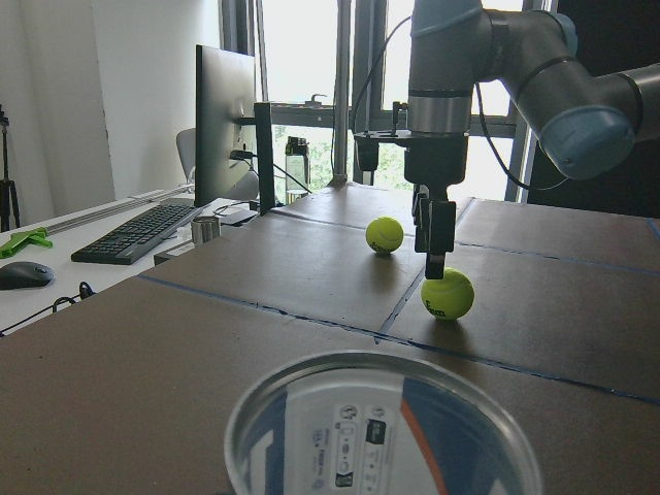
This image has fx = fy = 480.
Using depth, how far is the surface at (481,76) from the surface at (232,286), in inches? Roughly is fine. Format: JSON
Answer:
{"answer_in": 17}
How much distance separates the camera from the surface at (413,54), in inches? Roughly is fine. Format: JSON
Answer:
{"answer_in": 21}
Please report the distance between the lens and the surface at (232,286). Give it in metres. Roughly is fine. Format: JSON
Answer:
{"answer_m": 0.72}
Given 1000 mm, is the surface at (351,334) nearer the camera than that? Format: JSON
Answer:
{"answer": true}
